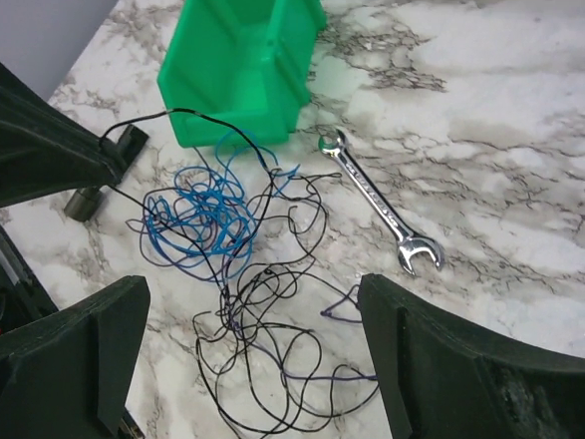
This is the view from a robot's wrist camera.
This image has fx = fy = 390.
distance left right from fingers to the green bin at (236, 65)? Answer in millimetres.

left 27 millimeters

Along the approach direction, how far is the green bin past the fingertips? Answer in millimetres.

about 335 millimeters

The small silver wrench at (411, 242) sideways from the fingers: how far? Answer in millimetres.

right 108 millimeters

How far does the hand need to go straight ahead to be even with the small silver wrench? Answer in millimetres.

about 92 millimeters

